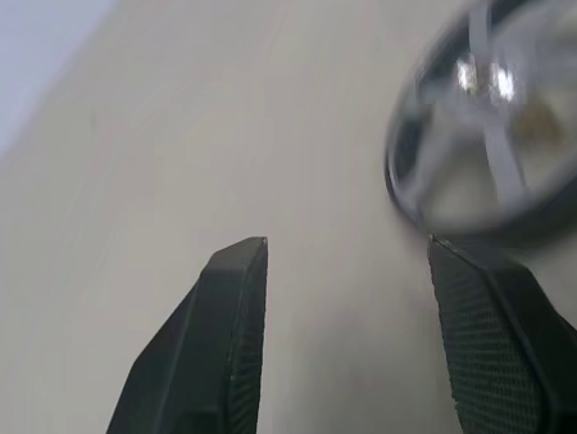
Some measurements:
> Does pixel (117, 433) appear deeper in the image than the spoked rotor at (539, 111)?
Nope
> Farther one, pixel (476, 272) or pixel (437, 170)?
Pixel (437, 170) is the more distant one.
> What's the depth to pixel (180, 315) in inches?
2.8 in from the camera.
> If you stretched a string from the spoked rotor at (539, 111) straight to pixel (180, 315), how long would it be in inches?
Roughly 4.4 in in a straight line.
